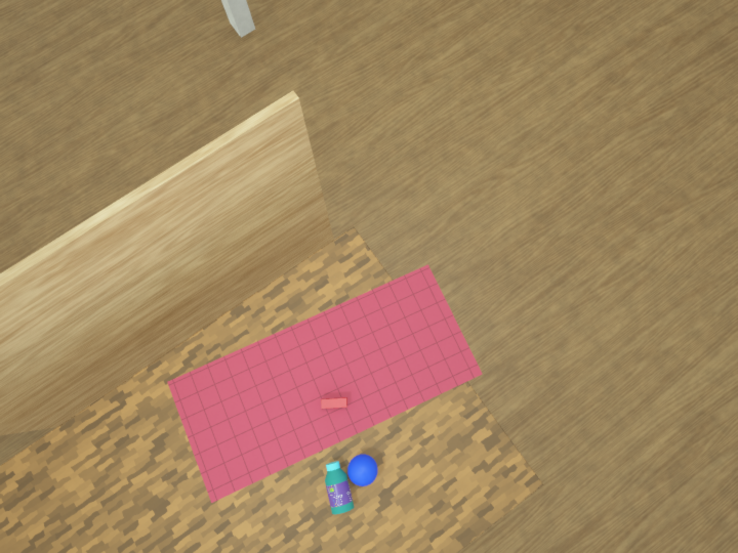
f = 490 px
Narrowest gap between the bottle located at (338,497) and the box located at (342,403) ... 116 millimetres
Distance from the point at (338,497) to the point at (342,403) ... 196 millimetres
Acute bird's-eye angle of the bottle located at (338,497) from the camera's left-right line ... 76°
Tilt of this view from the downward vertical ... 12°
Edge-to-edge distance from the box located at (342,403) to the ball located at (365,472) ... 106 millimetres
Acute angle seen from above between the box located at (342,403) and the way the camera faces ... 86°
